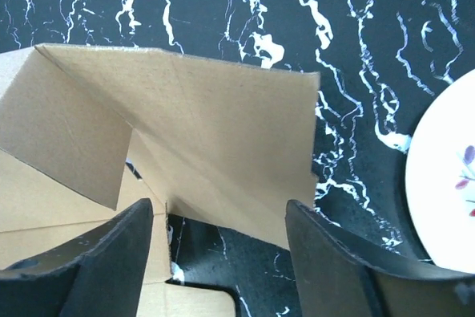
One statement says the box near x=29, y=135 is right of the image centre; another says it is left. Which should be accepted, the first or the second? the second
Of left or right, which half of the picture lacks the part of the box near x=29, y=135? right
